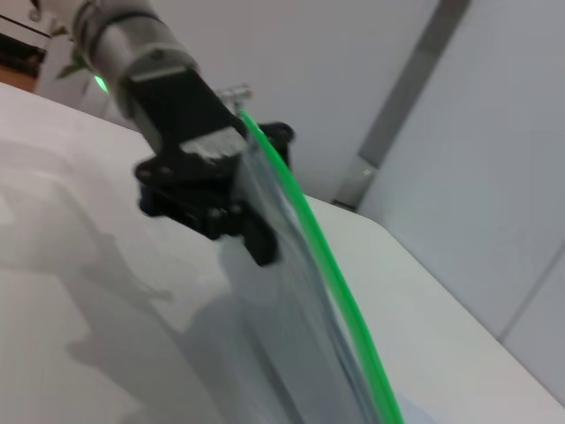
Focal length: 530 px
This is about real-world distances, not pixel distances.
Determine the distance from the spot at (511, 204) to the spot at (204, 42).

approximately 0.424 metres

Report the depth value at the spot at (299, 94).

approximately 0.764 metres

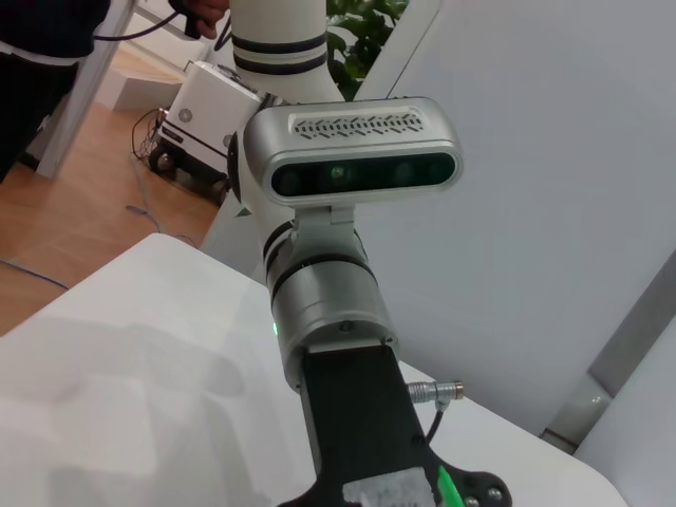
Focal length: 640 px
Determine the distance from the spot at (193, 186) to the spot at (209, 490).

approximately 3.672 metres

Report the depth value at the spot at (429, 365).

approximately 0.745 metres

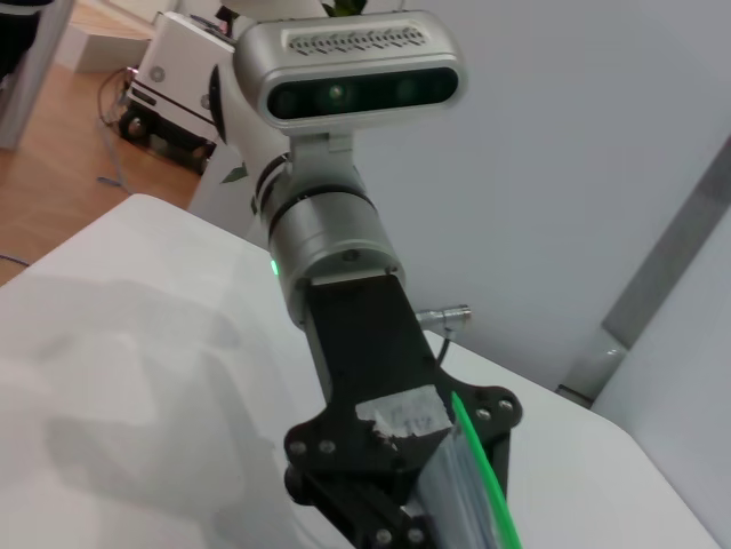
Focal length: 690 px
Determine the distance from the wooden floor at (69, 172) to the white machine at (189, 69).

approximately 1.056 metres

Report the depth value at the spot at (106, 37).

approximately 4.384 metres

